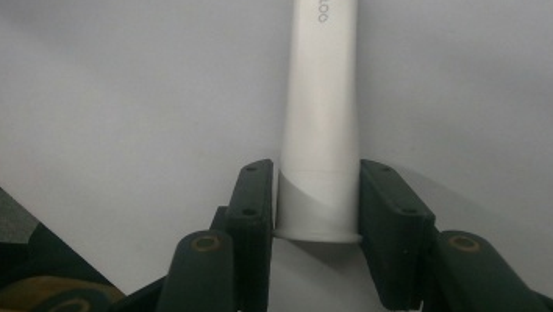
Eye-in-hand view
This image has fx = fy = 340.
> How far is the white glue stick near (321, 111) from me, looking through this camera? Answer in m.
0.08
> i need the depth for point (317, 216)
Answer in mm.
81
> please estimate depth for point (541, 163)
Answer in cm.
10
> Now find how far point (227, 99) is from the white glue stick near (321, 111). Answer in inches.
2
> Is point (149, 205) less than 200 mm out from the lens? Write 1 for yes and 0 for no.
1
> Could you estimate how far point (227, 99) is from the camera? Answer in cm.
13
